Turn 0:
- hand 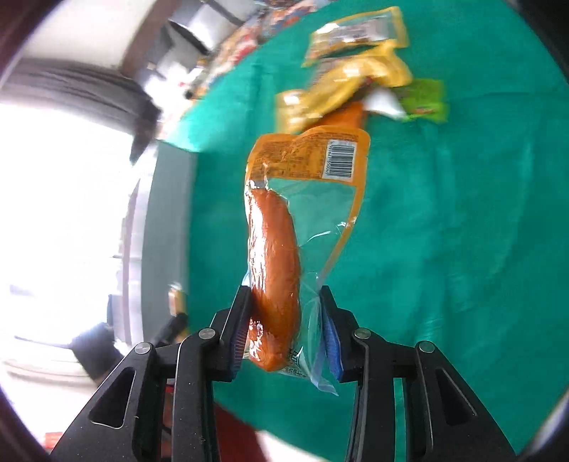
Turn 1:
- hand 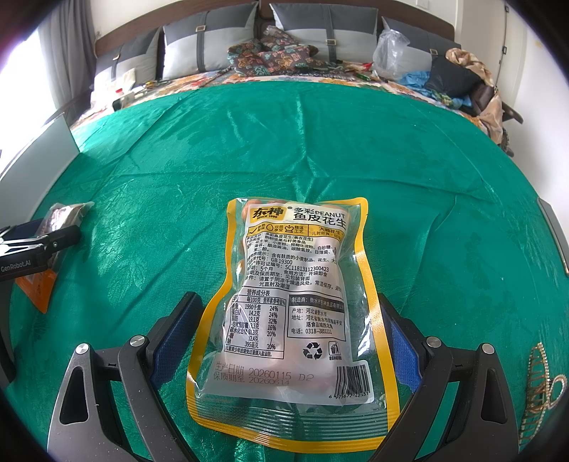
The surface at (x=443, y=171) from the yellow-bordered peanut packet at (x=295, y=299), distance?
23.2 centimeters
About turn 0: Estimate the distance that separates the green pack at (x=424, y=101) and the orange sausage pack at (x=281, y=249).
19.9 centimeters
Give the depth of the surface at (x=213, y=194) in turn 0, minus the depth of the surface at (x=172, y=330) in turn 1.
28.5 centimeters
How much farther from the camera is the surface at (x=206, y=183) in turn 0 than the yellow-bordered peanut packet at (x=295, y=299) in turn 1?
29.3 centimeters
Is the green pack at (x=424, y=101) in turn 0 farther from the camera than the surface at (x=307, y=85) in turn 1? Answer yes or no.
No
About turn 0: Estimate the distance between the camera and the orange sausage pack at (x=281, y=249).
11.2 centimeters
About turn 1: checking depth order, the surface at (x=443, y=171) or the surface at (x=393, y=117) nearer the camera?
The surface at (x=443, y=171)
